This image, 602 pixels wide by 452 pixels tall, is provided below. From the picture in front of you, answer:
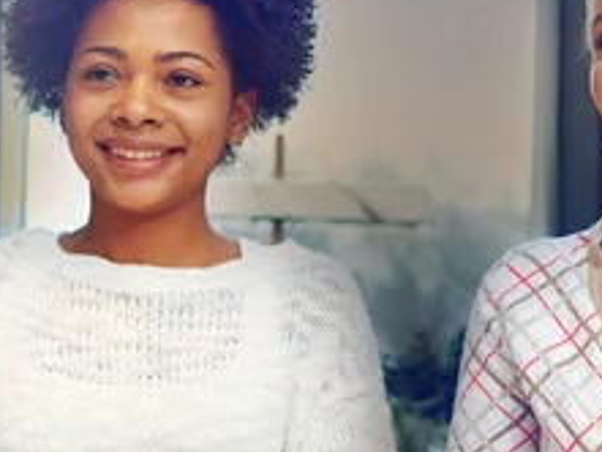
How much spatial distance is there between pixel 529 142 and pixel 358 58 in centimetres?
17

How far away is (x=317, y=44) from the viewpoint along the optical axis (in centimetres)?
128

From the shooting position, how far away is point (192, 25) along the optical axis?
1.29 m

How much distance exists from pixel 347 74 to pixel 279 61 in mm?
63

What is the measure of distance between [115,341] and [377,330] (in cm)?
24

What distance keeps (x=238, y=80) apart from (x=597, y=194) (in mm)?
339

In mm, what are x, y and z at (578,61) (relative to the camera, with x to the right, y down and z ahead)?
(243, -144, 1233)

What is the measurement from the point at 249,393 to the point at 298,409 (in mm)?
46

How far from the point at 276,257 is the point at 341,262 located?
0.06m

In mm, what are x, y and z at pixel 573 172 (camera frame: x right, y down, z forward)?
(241, -47, 1241)

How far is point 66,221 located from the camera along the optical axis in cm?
131

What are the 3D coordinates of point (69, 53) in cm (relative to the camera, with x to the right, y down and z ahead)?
(-21, -16, 128)

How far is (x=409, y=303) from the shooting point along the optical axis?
127 cm

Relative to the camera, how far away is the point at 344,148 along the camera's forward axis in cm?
127

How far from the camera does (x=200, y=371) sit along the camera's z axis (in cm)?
125

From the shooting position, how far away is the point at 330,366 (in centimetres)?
123

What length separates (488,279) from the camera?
1185 mm

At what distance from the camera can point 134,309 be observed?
127 centimetres
